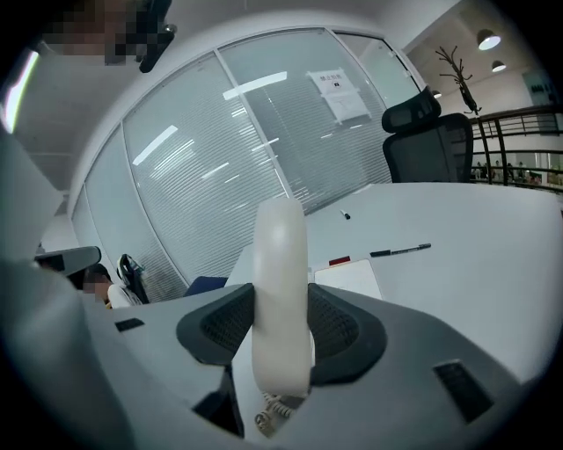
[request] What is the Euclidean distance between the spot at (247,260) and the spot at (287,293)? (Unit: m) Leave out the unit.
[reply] 0.544
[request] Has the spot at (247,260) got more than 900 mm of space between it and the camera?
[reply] no
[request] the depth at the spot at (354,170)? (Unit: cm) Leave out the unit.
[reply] 82.2
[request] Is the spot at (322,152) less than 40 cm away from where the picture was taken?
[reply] no
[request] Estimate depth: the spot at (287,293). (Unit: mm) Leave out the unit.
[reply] 97
